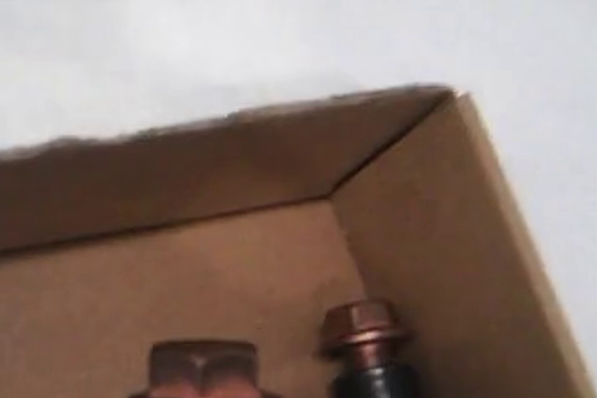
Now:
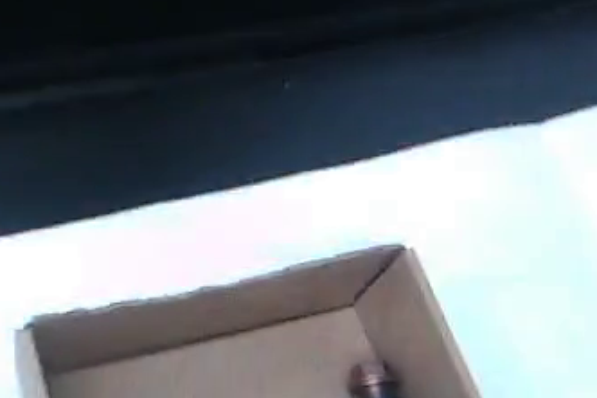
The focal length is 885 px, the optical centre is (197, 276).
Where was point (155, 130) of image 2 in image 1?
out of view
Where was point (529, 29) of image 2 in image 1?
out of view
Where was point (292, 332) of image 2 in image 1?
[222, 238]
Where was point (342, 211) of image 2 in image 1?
[318, 22]
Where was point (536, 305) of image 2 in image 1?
out of view
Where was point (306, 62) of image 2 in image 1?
out of view
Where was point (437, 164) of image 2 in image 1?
out of view
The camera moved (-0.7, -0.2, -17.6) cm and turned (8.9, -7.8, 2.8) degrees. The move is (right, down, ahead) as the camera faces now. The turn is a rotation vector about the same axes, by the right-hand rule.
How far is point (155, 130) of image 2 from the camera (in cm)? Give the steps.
Match in image 1: out of view, so can't triangulate
Depth by eye ~ 40.5 cm
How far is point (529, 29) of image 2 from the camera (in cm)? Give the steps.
Match in image 1: out of view, so can't triangulate
Depth by eye ~ 47.8 cm
